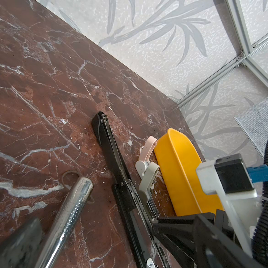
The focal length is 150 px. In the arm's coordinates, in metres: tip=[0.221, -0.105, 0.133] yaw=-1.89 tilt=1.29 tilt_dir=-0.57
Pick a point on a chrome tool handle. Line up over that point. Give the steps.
Chrome tool handle: pixel (68, 218)
Where the gripper would land: (45, 249)
Gap right in the picture ≈ 0.015 m
Gap up in the picture ≈ 0.027 m
Picture right, in the arm's axes = (cos(yaw), sin(yaw)) = (cos(-1.89), sin(-1.89)) = (-0.314, -0.949)
Picture up, in the arm's axes = (-sin(yaw), cos(yaw)) = (0.949, -0.314)
Move = gap right * picture right + gap up * picture up = 0.015 * (-0.314, -0.949) + 0.027 * (0.949, -0.314) = (0.021, -0.023) m
New position = tip + move = (0.221, -0.105) + (0.021, -0.023) = (0.242, -0.128) m
Distance to move = sqrt(0.021^2 + (-0.023)^2) = 0.031 m
Lined up already (within 0.02 m)? 0.031 >= 0.02, so no
